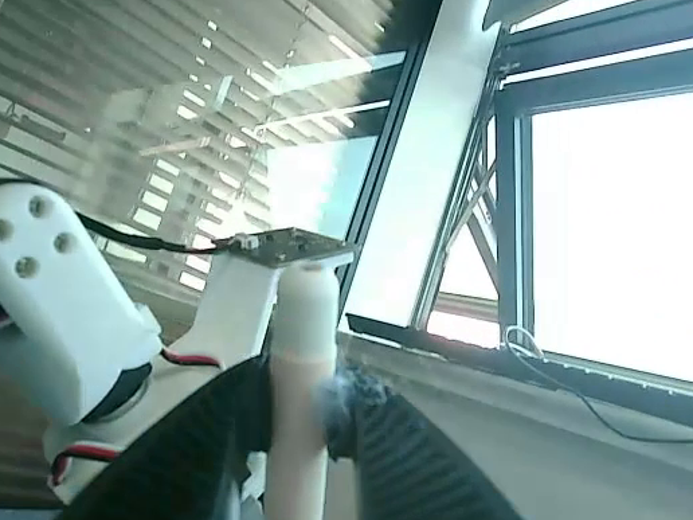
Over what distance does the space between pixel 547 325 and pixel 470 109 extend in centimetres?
38.0

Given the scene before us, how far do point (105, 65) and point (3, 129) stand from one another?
0.131 metres

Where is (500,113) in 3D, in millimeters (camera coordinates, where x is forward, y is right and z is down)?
(1063, 268, -256)

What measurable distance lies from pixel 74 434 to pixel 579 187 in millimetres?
932

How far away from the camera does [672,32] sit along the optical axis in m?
0.832

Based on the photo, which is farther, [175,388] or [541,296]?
[541,296]

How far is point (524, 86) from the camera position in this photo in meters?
1.017

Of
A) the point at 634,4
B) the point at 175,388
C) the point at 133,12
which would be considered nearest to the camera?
the point at 175,388

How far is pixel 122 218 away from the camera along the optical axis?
0.694m

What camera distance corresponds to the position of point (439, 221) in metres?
0.986

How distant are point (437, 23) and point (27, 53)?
59.7 centimetres

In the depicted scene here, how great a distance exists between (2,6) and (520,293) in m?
0.829

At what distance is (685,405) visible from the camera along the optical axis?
46.3 centimetres

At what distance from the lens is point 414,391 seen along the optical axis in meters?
0.689

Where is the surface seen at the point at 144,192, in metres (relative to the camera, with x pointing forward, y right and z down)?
(0.708, -0.237, -0.079)

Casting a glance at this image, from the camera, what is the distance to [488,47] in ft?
3.363

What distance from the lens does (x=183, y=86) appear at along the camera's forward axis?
72.8 centimetres

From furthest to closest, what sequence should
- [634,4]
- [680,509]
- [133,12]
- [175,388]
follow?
[634,4]
[133,12]
[680,509]
[175,388]

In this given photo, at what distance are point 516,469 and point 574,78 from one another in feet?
2.098

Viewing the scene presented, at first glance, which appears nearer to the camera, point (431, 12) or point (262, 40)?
point (262, 40)

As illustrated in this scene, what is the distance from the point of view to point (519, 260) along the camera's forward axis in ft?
3.396

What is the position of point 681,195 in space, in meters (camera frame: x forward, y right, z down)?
(0.853, 0.466, -0.090)
